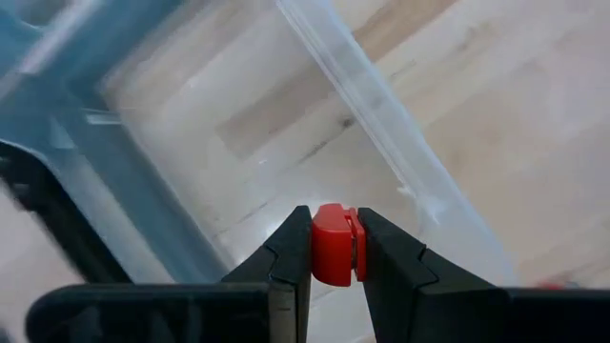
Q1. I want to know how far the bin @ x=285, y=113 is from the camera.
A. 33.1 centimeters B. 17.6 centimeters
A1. B

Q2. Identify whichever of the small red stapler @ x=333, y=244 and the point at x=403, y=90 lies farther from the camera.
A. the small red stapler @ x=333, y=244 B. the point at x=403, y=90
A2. B

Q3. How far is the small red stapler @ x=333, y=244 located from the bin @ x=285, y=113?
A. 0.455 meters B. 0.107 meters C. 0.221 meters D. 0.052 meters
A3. B

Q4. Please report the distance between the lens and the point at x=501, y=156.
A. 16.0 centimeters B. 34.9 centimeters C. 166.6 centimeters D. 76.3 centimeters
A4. A

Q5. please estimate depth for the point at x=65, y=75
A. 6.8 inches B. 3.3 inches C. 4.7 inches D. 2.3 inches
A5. A

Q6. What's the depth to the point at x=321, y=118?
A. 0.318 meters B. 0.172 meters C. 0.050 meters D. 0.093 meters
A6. B

